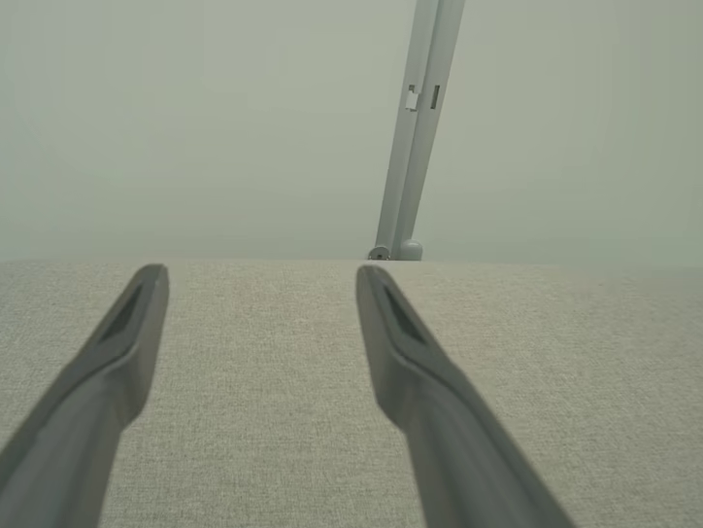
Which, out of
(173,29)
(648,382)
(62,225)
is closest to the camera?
(648,382)

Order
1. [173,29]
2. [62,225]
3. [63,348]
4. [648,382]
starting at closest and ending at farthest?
[63,348] → [648,382] → [173,29] → [62,225]

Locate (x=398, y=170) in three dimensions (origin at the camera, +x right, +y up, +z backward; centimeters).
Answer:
(7.2, 14.8, -77.9)

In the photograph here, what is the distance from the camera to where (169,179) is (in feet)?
2.288

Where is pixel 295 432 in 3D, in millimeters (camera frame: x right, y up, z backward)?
(-33, -101, -287)

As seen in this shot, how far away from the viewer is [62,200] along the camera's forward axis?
2.206 feet

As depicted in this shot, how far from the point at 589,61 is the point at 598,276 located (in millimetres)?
383

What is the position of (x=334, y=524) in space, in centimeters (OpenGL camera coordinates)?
(-0.9, -13.2, -24.5)

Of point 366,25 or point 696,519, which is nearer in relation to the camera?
point 696,519

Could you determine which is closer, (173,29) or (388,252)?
(173,29)

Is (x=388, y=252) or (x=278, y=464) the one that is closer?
(x=278, y=464)

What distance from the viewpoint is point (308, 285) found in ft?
1.459

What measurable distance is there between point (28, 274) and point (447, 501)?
18.26 inches

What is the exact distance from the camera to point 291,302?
40.9 centimetres

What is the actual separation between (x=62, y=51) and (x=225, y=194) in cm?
30.9

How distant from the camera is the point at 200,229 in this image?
2.458 ft

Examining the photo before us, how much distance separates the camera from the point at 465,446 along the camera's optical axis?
7.3 cm

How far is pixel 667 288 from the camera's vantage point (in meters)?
0.546

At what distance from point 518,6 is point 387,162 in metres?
0.271

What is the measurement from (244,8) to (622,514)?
0.644 metres

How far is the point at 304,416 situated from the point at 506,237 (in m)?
0.676

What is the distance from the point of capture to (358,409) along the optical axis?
312 millimetres

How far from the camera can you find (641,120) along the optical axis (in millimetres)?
831
